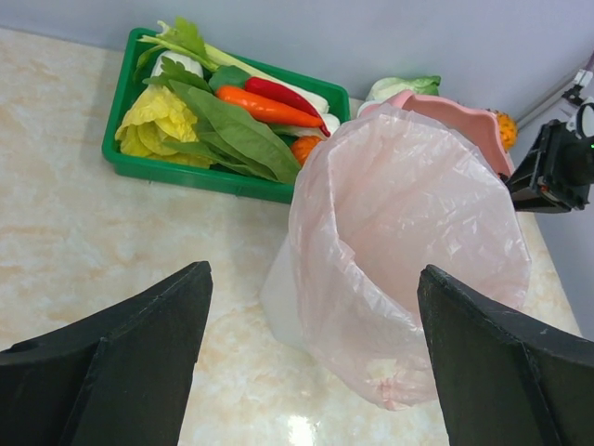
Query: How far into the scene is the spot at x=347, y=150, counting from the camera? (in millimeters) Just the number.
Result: 361
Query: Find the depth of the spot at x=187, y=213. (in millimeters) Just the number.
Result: 581
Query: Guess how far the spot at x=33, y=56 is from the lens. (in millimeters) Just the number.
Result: 600
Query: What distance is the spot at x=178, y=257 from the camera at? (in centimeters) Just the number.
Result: 55
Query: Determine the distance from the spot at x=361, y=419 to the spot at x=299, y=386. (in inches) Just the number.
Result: 4
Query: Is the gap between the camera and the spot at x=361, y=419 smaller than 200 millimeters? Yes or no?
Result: no
